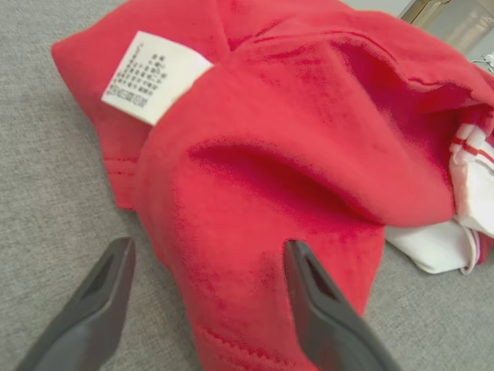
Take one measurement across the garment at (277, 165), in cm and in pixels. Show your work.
Actual span ≈ 12.5 cm
Edges: (98, 22), (382, 250)
Apparent span = √((382 − 98)² + (250 − 22)²) = 364 px
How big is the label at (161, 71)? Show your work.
Actual span ≈ 2.6 cm
Edges: (137, 118), (177, 43)
Apparent span = √((177 − 137)² + (118 − 43)²) = 85 px
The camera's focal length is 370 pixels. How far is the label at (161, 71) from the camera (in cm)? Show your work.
Depth = focal length × actual span ÷ apparent span = 370 × 2.6 ÷ 85 = 11.3 cm
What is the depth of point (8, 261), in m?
0.116
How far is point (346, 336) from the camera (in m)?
0.073
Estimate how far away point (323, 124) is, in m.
0.117
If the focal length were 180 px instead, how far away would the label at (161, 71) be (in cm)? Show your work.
Depth = focal length × actual span ÷ apparent span = 180 × 2.6 ÷ 85 = 5.5 cm
